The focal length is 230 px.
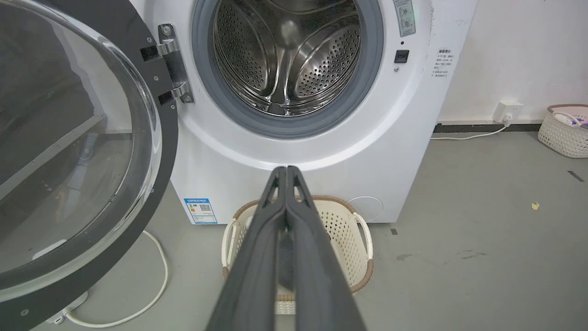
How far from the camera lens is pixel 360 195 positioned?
0.581 meters

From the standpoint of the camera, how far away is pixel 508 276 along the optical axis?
1.764ft

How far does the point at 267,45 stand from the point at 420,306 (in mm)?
789

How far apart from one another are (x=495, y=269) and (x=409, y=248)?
0.215m

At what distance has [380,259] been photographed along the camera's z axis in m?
0.595

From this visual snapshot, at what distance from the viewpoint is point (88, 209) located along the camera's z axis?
0.309 metres

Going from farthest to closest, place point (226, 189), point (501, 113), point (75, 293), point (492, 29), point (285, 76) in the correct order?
point (501, 113) → point (492, 29) → point (285, 76) → point (226, 189) → point (75, 293)

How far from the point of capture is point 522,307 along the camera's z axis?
0.480 metres

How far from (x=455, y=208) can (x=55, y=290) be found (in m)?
0.956

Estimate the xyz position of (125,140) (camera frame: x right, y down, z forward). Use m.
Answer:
(-0.246, -0.029, 0.329)

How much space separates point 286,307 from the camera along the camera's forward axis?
16.57 inches

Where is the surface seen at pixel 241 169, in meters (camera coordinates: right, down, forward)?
(-0.118, 0.023, 0.536)

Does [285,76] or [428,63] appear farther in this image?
[285,76]

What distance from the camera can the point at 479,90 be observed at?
945 millimetres

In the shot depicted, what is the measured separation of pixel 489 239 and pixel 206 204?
32.11 inches

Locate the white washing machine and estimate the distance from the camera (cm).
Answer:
[404,128], 45.8 cm

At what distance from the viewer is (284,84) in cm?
64.8

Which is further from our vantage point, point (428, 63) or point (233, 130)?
point (233, 130)
